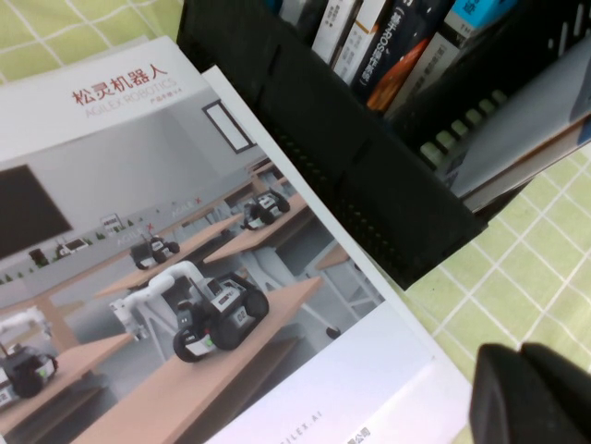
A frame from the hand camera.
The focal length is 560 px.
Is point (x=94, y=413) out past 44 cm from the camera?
No
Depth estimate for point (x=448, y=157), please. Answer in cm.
About 44.8 cm
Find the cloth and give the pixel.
(x=517, y=277)
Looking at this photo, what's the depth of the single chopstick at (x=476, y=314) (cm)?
I can't see the single chopstick here.
